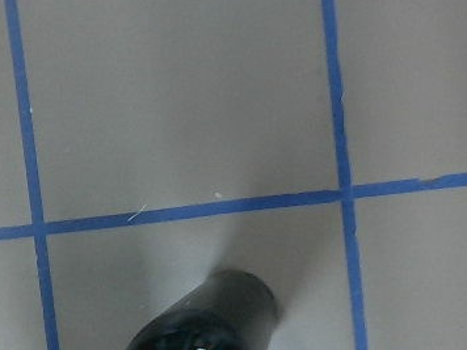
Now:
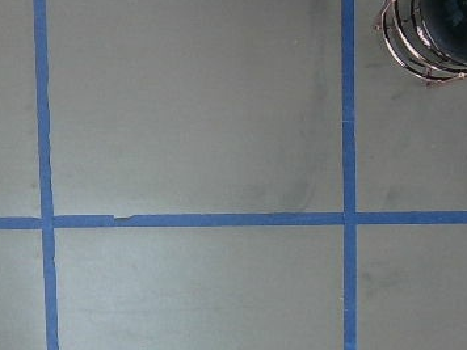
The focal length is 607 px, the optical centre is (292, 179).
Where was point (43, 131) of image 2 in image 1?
[335, 94]
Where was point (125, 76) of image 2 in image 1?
[421, 24]
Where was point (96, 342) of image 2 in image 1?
[408, 320]
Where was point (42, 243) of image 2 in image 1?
[341, 216]
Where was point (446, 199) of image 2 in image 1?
out of view
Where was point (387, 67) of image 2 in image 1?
out of view
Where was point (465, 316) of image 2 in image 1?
out of view
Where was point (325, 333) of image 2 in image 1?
out of view
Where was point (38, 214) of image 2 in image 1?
[335, 184]
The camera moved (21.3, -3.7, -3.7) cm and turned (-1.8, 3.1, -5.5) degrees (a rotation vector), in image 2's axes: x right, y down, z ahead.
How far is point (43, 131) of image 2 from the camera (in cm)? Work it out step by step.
In image 1: (335, 94)
Lens distortion: small
With the camera's turn undone = (335, 94) rotated by (1.8, -3.1, 5.5) degrees = (311, 78)
Shift in x = 311 - 43 = 268 px
Pixels from centre = 311 - 292 = 19 px
Depth = (focal length * move right - pixels from centre * move ahead) / shift = (607 * 21.3 - 19 * (-3.7)) / 268 = (12929.1 - (-70.3)) / 268 = 12999.4 / 268 = 48.5 cm
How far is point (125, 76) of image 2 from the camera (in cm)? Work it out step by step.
In image 1: (421, 24)
Lens distortion: small
With the camera's turn undone = (421, 24) rotated by (1.8, -3.1, 5.5) degrees = (403, 17)
Shift in x = 403 - 125 = 278 px
Pixels from centre = 403 - 292 = 111 px
Depth = (focal length * move right - pixels from centre * move ahead) / shift = (607 * 21.3 - 111 * (-3.7)) / 278 = (12929.1 - (-410.7)) / 278 = 13339.8 / 278 = 48.0 cm
